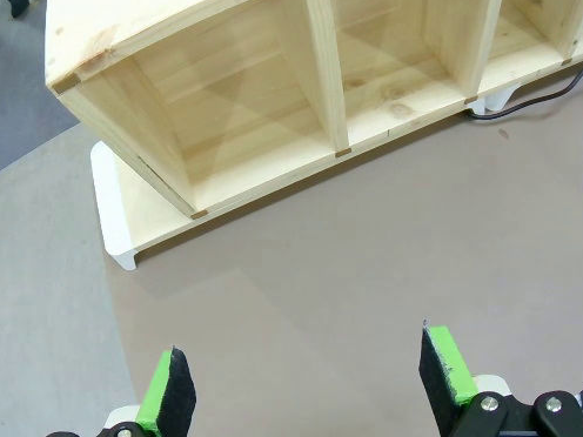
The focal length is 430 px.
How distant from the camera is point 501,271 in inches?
19.19

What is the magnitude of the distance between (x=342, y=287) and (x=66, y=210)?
1537mm

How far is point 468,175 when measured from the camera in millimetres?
538

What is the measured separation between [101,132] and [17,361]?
1.645 metres

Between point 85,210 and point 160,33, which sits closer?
point 160,33

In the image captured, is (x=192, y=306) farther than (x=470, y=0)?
Yes

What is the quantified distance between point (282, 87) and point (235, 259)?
23.9cm

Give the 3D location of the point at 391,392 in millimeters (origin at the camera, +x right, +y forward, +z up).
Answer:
(120, 462, -203)

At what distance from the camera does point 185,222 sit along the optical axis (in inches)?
20.59

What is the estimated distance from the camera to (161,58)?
19.62 inches

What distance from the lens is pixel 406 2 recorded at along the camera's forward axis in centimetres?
53.1

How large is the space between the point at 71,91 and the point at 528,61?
1.833 feet

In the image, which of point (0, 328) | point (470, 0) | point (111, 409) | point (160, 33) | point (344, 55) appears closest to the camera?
point (160, 33)

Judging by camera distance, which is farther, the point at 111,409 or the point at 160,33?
the point at 111,409

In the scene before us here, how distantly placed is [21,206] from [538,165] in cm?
200.4

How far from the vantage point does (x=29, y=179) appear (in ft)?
5.791

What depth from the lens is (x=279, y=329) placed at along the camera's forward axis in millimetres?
512

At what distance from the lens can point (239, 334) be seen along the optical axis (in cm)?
51.7

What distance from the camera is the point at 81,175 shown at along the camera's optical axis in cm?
170.1

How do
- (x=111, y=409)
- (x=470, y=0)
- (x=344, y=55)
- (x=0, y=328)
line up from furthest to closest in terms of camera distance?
1. (x=0, y=328)
2. (x=111, y=409)
3. (x=344, y=55)
4. (x=470, y=0)

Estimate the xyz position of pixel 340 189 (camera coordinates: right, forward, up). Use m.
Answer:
(0.065, 0.563, 0.038)

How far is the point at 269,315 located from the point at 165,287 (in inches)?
5.98

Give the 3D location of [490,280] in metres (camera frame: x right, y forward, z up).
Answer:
(0.248, 0.487, -0.075)
